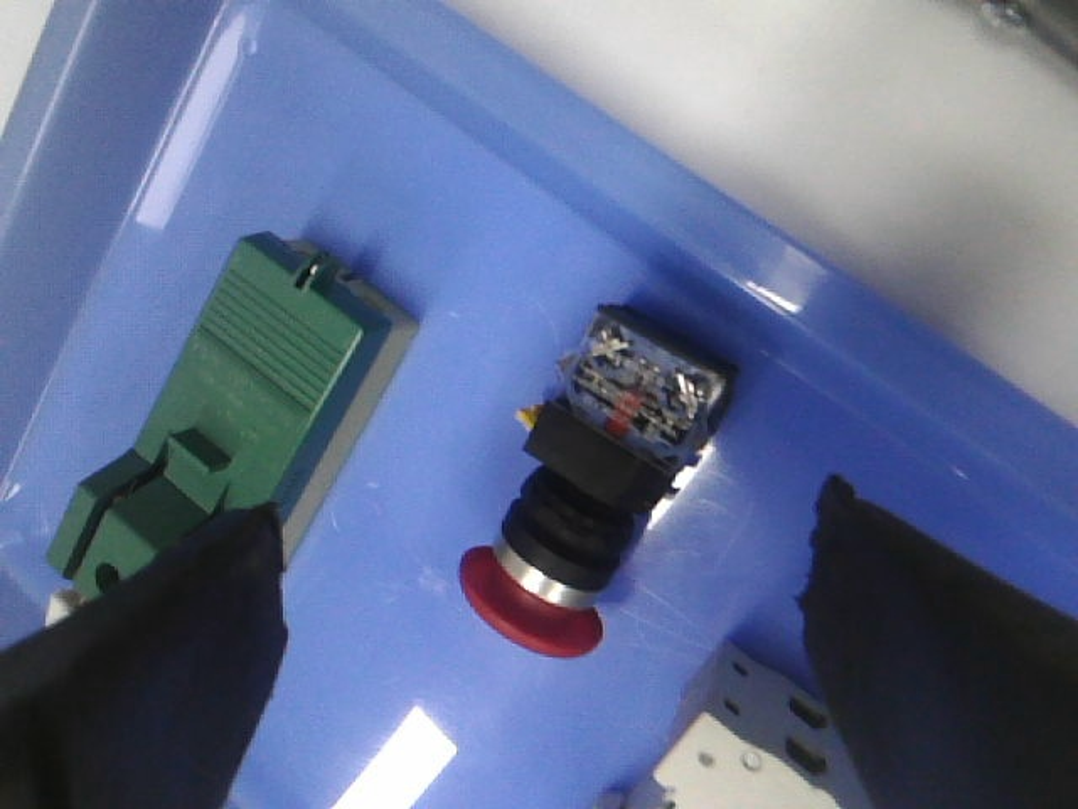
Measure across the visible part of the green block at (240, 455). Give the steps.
True size ≈ 5.3 cm
Edges: (156, 399), (319, 507)
Size in pixels = √((319 - 156)² + (507 - 399)²) = 196 px
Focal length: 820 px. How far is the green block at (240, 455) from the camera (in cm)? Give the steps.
Distance = focal length · true size / size in pixels = 820 · 5.3 / 196 = 22.2 cm
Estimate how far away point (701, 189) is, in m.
0.172
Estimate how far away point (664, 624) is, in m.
0.214
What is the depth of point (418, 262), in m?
0.225
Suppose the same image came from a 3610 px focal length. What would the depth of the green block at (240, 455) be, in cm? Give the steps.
Distance = focal length · true size / size in pixels = 3610 · 5.3 / 196 = 97.6 cm
